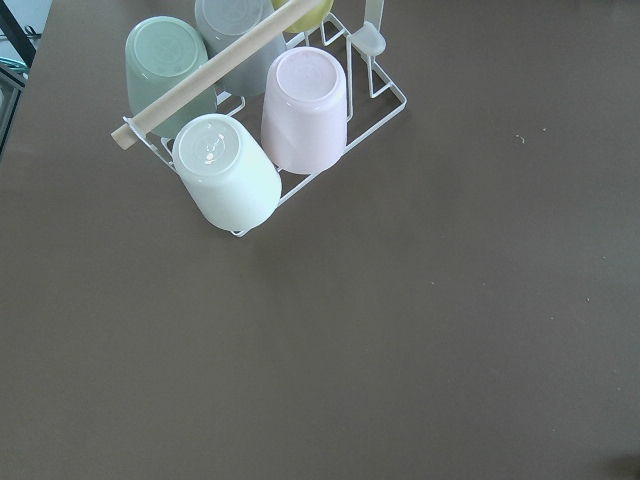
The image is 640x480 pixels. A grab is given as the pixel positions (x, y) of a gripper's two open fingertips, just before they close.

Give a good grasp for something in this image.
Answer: [[184, 208], [271, 141]]

